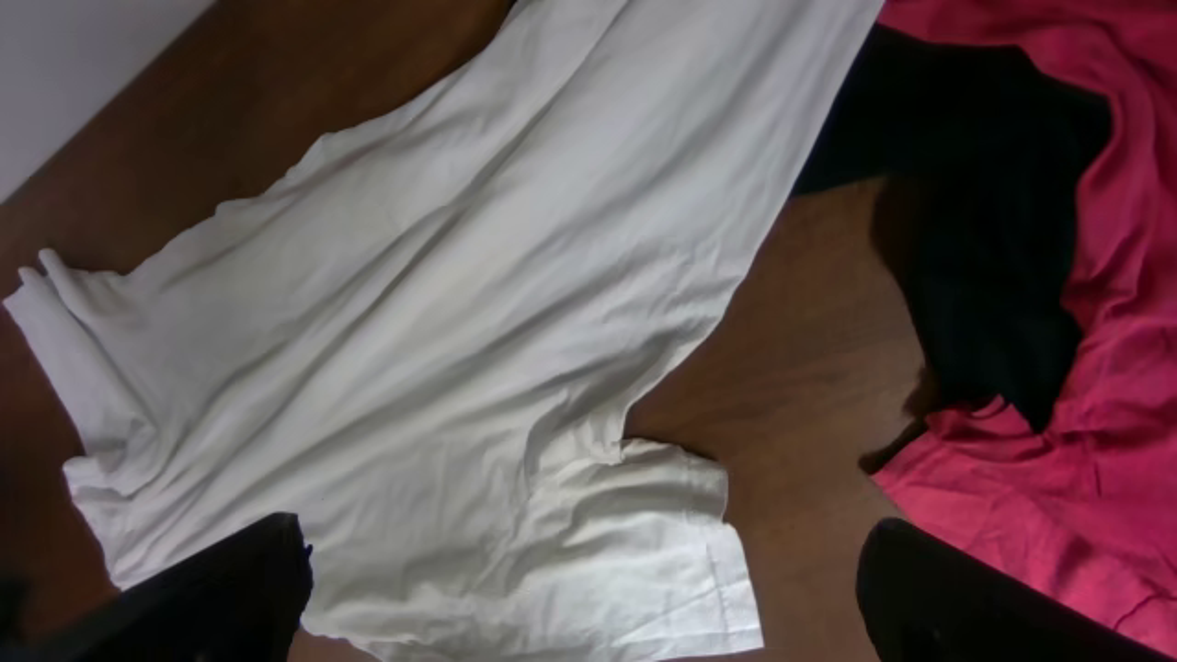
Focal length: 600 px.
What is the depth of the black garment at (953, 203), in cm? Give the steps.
Actual size ≈ 14.6 cm
Edges: (917, 332), (998, 49)
Size in the image = √((998 − 917)² + (332 − 49)²) = 294 px
Distance = focal length × actual size / size in the image = 600 × 14.6 / 294 = 29.8 cm
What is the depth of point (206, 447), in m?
0.474
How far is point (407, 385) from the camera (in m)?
0.419
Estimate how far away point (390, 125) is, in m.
0.398
